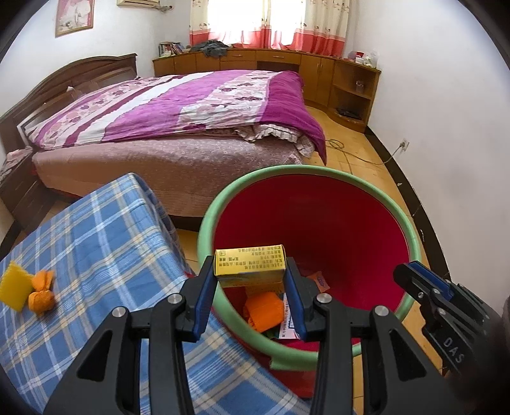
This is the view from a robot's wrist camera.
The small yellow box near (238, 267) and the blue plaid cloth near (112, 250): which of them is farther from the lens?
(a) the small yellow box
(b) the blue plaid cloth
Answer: (b)
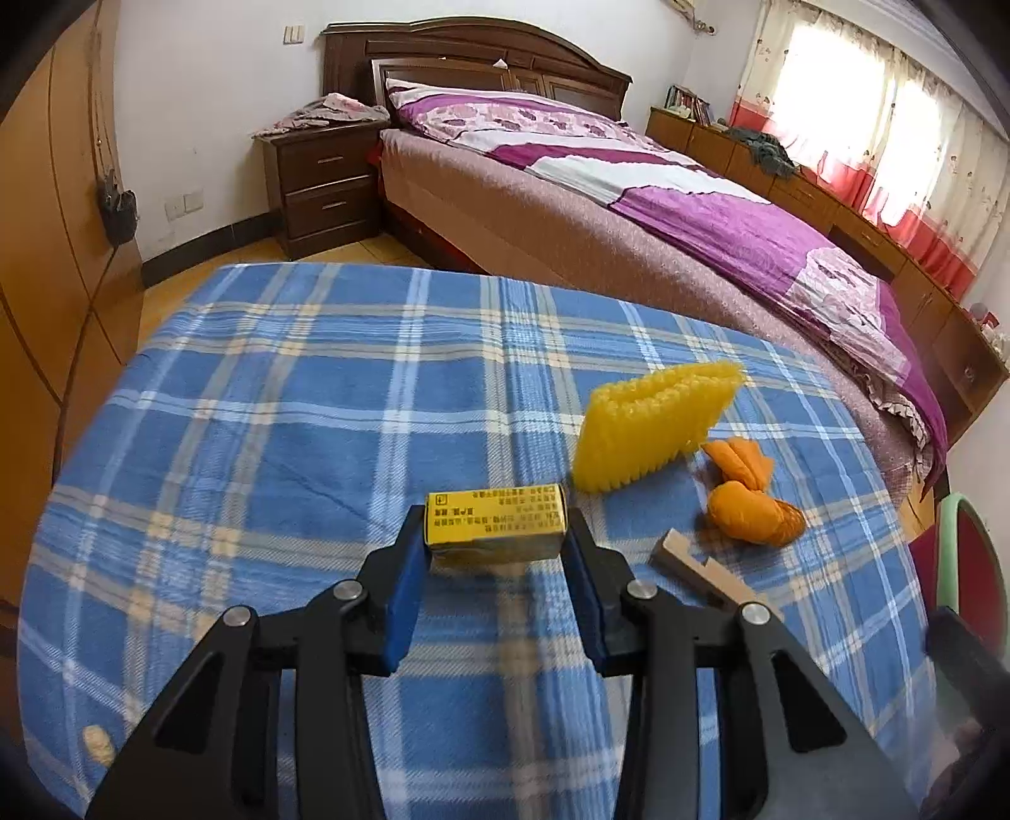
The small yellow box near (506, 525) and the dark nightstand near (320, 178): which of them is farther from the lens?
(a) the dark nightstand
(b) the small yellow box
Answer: (a)
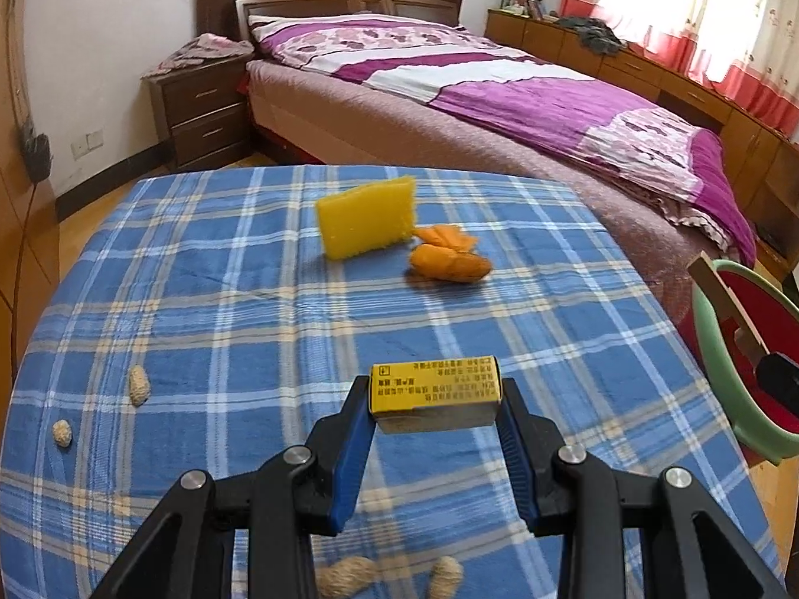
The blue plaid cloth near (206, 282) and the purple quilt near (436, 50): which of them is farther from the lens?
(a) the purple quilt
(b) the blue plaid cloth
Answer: (a)
